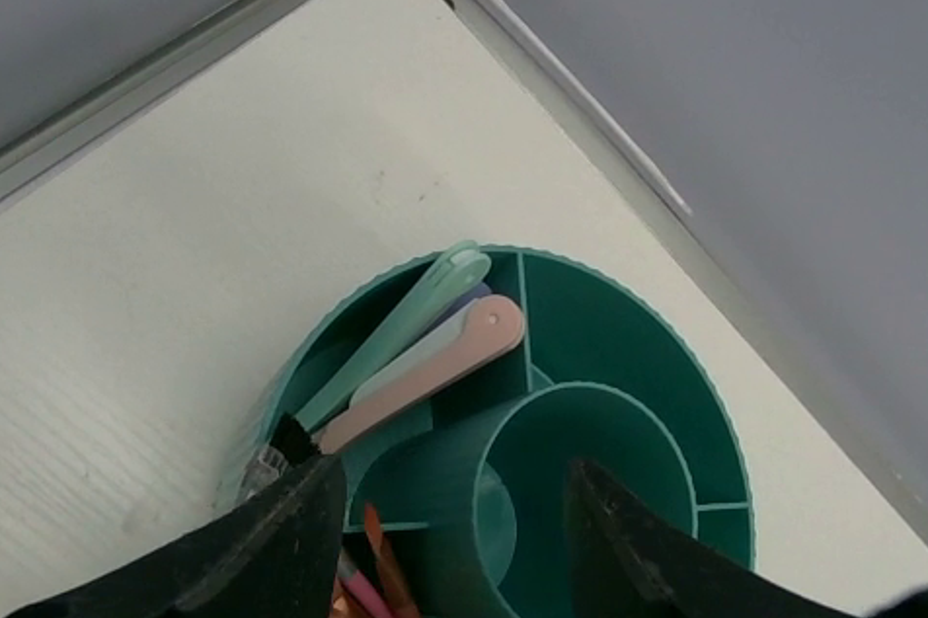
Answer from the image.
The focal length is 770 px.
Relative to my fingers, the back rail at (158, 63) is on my left.
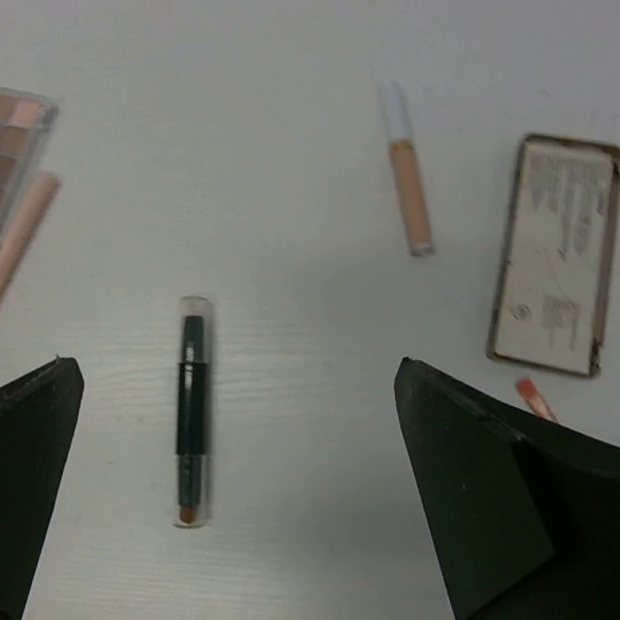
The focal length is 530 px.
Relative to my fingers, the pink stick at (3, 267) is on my left.
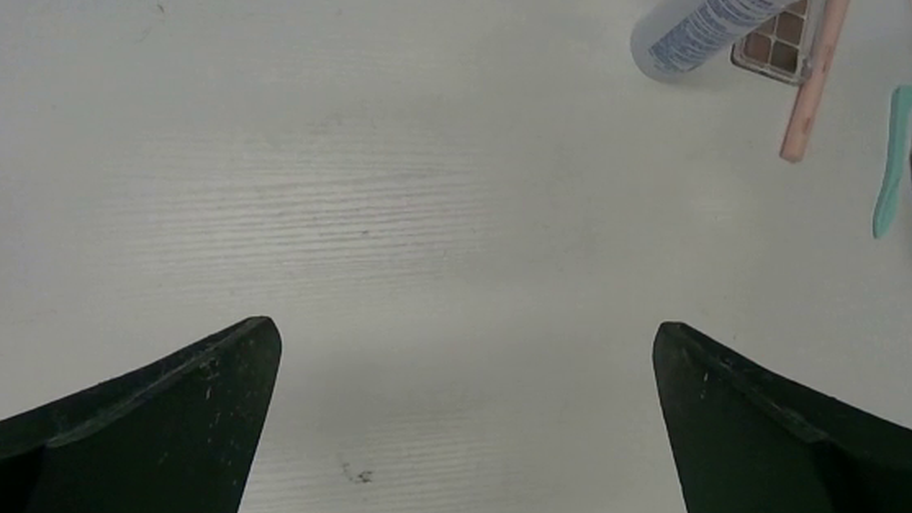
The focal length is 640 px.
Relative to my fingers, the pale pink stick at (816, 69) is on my right.
